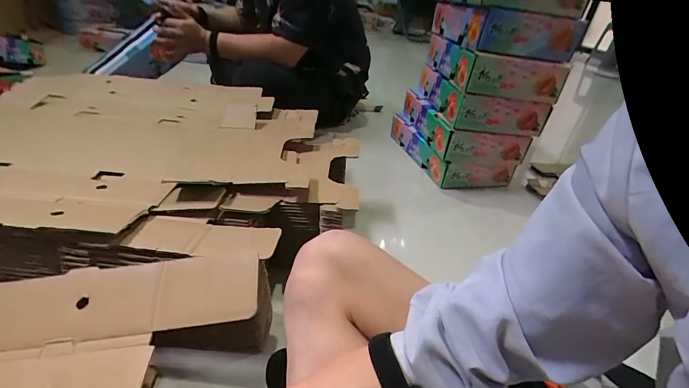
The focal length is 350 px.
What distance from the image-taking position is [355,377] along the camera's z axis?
0.972 feet

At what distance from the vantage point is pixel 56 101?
0.79m

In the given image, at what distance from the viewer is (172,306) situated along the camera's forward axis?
380mm

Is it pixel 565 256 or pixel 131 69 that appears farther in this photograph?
pixel 131 69

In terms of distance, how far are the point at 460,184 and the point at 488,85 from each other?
0.982 feet

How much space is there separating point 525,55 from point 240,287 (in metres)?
0.82

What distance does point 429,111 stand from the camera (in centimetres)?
114.6

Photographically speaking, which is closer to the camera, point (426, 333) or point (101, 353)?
point (426, 333)

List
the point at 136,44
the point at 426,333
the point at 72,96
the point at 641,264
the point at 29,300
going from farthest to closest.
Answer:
the point at 136,44 > the point at 72,96 > the point at 29,300 > the point at 426,333 > the point at 641,264

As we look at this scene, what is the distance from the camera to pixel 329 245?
0.39 metres

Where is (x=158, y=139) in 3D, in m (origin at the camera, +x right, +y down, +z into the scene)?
(-0.441, -0.129, 0.826)

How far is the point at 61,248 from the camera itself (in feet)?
1.40

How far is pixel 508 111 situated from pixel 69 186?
941 millimetres

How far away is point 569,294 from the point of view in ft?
0.78

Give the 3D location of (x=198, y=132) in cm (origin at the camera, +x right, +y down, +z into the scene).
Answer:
(-34.6, -14.6, 82.5)

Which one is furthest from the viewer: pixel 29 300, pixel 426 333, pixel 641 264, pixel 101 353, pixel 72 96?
pixel 72 96

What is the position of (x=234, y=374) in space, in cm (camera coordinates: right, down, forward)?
(-15.4, 25.2, 48.6)

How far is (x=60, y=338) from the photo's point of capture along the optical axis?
378mm

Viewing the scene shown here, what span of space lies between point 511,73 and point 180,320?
86.1cm

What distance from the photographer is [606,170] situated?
0.730 feet

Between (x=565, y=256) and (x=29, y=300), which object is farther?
(x=29, y=300)

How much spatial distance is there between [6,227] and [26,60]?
1370 mm

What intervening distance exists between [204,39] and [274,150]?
0.46 metres
